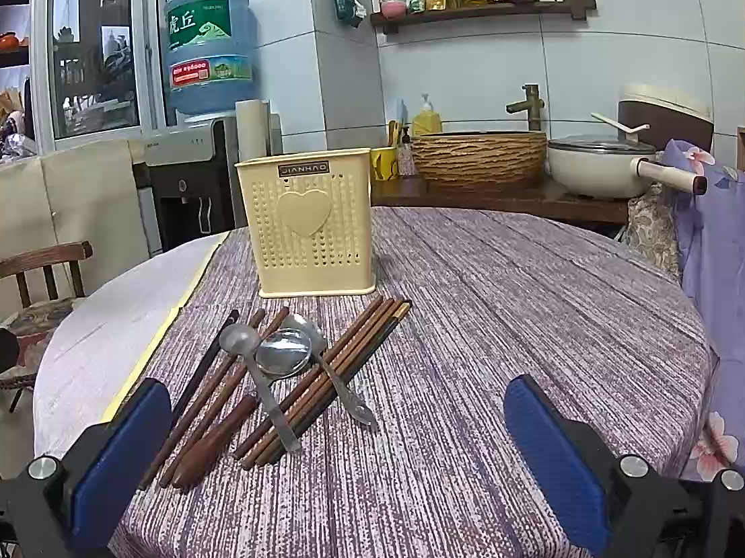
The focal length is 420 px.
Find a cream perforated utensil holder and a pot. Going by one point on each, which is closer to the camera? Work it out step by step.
Cream perforated utensil holder: at (309, 202), depth ≈ 42.6 cm
Pot: at (612, 168), depth ≈ 71.9 cm
Depths: 42.6 < 71.9
Closer: cream perforated utensil holder
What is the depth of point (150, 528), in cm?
17.1
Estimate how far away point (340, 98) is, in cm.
118.8
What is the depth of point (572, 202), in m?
0.796
